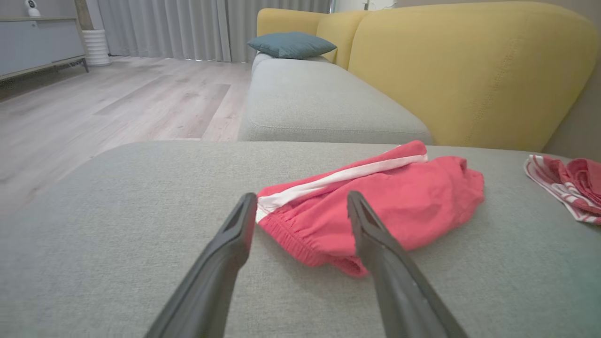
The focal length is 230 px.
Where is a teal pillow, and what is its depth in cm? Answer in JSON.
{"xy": [291, 44], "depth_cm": 149.2}
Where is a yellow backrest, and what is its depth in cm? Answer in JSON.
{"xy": [469, 71], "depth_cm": 58.7}
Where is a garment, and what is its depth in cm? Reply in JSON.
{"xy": [412, 202], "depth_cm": 22.1}
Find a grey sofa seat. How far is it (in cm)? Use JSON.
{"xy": [319, 103], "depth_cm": 67.4}
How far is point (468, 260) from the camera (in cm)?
21.8
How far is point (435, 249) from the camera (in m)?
0.227
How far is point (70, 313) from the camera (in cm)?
15.9
